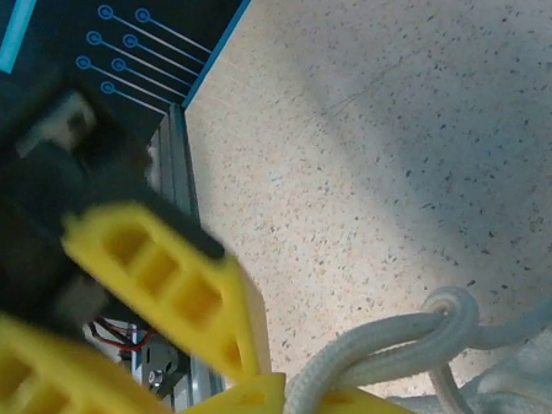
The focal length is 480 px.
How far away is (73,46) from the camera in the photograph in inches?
23.90

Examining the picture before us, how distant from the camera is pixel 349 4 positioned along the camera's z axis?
1.181 feet

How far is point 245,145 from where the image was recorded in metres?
0.433

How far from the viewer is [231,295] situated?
0.116m

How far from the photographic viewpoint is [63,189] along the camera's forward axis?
0.123 metres

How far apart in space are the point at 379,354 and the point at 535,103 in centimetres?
17.0

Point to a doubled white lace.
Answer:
(385, 345)

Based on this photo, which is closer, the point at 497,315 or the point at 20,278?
the point at 20,278

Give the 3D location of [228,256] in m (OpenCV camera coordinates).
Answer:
(-0.012, 0.012, 0.119)

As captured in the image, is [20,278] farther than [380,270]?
No

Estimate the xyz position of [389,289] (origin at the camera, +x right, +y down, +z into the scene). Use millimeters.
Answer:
(56, 41, 235)

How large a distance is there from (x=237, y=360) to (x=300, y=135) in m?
0.259

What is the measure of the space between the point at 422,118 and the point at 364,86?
6.6 cm

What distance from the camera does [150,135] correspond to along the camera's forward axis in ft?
2.327

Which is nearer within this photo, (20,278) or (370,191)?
(20,278)

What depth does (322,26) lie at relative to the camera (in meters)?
0.385

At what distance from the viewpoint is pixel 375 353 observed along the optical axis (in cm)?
7.7

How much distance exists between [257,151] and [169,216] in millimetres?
291
